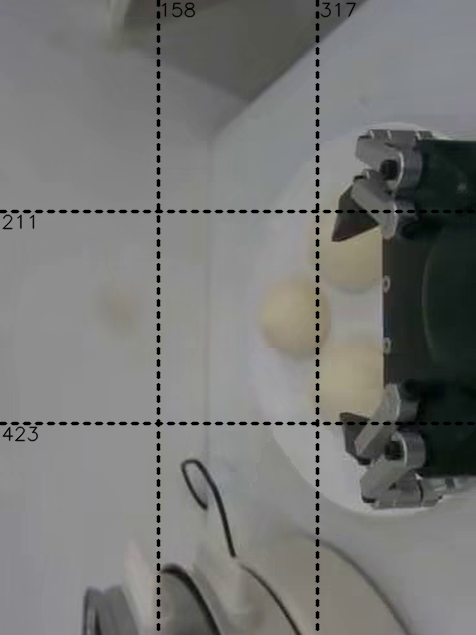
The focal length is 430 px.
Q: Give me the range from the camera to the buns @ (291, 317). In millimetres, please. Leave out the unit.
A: 435
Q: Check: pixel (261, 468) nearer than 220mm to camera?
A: nope
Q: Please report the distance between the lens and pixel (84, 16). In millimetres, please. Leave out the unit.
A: 605
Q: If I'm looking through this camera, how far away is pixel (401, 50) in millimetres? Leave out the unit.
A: 356
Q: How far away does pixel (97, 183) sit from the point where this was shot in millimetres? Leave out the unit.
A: 607
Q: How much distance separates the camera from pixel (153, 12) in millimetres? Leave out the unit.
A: 646
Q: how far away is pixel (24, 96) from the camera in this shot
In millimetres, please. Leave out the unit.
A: 568
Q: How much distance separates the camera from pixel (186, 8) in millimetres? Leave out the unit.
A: 670
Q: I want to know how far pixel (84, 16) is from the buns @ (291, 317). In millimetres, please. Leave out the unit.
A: 515
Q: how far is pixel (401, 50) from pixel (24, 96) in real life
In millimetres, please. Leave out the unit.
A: 464
